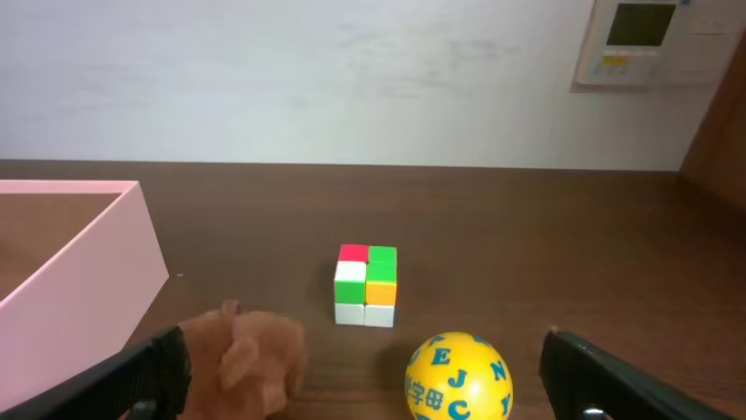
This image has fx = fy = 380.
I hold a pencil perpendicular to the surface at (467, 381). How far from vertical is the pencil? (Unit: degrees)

30 deg

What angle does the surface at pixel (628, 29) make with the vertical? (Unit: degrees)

5 deg

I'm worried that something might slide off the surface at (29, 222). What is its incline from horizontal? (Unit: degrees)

88 deg

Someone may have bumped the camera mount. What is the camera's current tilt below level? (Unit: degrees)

30 deg

